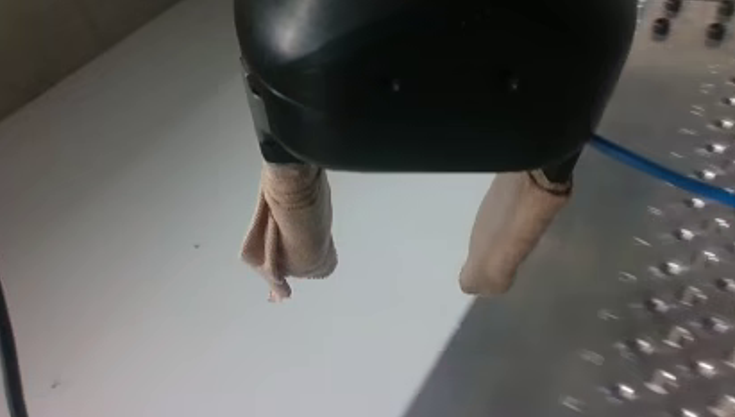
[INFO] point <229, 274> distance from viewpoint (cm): 118.8
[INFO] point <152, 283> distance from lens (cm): 122.0
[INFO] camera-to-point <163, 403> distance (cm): 99.8
